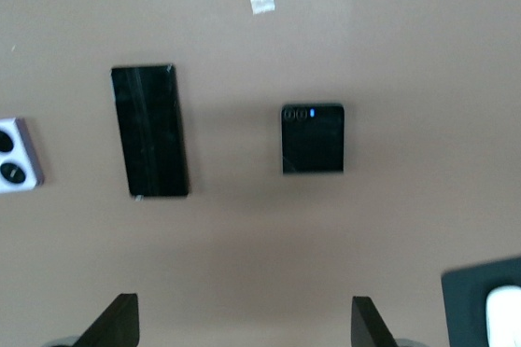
I'd like the distance from the camera to the phone at (147, 95).
a. 0.40 metres
b. 0.09 metres
c. 0.19 metres
d. 0.84 metres
a
Before the grasp: does the phone at (147, 95) fit within a 0.1 metres grip aperture?
a. Yes
b. No
a
Please, the length of the phone at (147, 95)?
a. 0.15 metres
b. 0.07 metres
c. 0.32 metres
a
